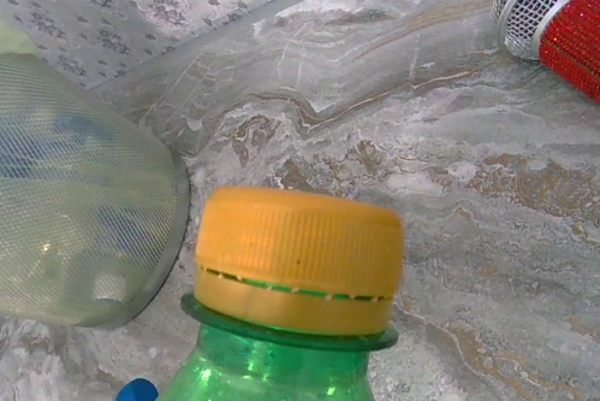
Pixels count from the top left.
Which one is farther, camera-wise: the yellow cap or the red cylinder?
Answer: The red cylinder.
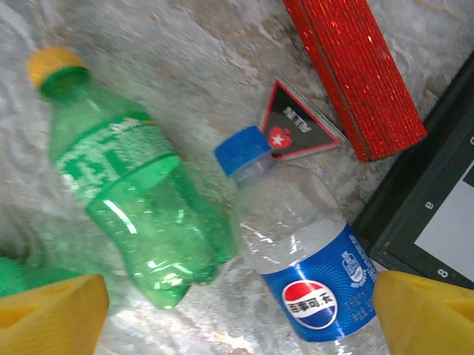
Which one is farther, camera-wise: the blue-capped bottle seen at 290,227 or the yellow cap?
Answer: The yellow cap.
